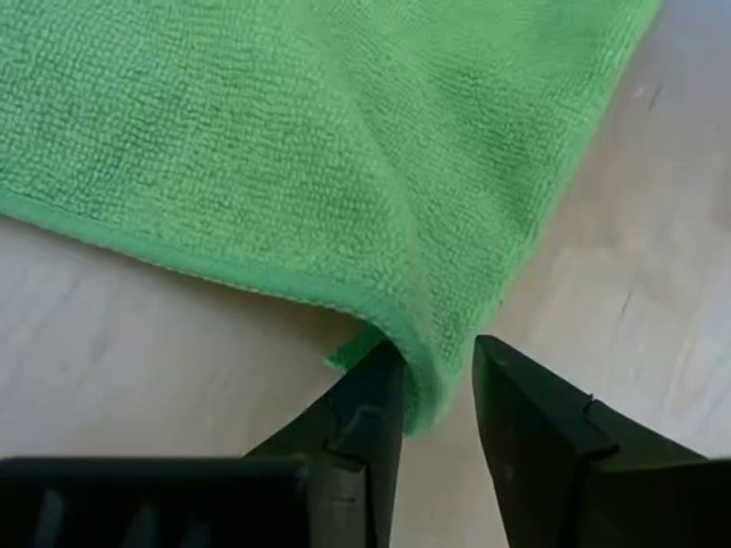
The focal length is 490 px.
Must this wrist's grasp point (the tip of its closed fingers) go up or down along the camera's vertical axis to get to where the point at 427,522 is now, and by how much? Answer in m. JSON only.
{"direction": "down", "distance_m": 0.043}

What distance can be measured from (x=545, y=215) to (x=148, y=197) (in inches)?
3.90

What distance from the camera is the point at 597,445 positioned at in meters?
0.061

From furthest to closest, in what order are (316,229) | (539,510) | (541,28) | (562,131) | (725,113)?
1. (725,113)
2. (541,28)
3. (562,131)
4. (316,229)
5. (539,510)

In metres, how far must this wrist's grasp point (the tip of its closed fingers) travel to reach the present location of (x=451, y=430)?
0.031

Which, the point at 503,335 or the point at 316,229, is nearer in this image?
the point at 316,229

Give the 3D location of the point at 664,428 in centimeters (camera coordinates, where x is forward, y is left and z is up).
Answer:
(14.5, -9.1, -4.7)

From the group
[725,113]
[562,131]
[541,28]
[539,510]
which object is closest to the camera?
[539,510]

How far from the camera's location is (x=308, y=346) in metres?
0.123

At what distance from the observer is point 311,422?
0.221 feet

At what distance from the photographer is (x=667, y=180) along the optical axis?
167 mm

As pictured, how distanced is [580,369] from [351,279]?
8.0cm

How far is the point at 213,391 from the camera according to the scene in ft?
0.384

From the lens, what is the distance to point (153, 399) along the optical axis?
0.378ft

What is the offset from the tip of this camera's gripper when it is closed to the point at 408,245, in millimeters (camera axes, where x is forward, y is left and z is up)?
(5, 4, 27)

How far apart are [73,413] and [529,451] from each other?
0.098 m

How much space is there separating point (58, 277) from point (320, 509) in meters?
0.104

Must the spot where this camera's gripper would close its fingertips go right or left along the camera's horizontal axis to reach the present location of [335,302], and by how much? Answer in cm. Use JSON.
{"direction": "left", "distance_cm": 2.1}

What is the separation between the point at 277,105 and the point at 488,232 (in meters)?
0.060

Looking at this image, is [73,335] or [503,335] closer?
[73,335]

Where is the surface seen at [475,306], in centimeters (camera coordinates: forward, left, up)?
(12.1, -2.7, -0.8)

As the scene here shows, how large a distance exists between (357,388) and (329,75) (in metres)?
0.081

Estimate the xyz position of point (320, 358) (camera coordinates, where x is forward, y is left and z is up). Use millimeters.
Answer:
(123, 11, -21)

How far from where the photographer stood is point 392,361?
9.2 centimetres

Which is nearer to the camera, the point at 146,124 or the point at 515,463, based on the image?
the point at 515,463

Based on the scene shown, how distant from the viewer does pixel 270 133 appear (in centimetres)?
11.6

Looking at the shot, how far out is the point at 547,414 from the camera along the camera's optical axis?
0.225ft
